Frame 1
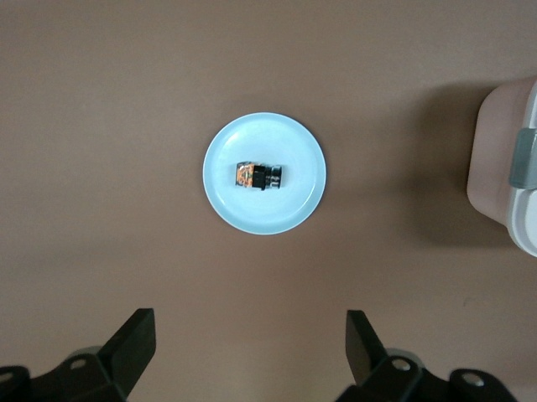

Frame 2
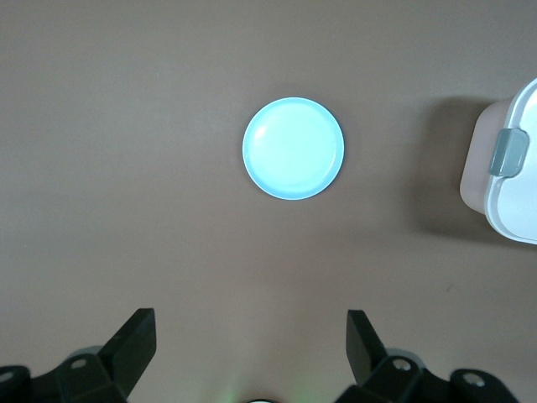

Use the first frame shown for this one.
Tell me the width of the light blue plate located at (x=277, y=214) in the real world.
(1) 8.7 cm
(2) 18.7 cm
2
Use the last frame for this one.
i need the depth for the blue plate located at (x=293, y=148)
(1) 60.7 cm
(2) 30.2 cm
1
